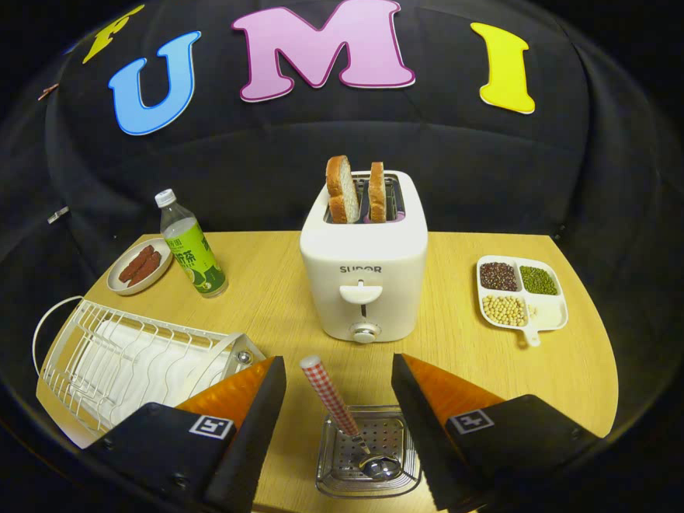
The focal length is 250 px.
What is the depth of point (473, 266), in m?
0.401
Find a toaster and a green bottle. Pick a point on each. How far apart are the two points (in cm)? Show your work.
Toaster: at (362, 256), depth: about 20.9 cm
Green bottle: at (179, 223), depth: about 31.2 cm
Offset across the image: about 25.5 cm
Depth offset = 31.2 - 20.9 = 10.3 cm
Total distance = sqrt(offset across the image^2 + depth offset^2) = sqrt(25.5^2 + 10.3^2) = 27.5 cm
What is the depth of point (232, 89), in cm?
38.0
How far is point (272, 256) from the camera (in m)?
0.484
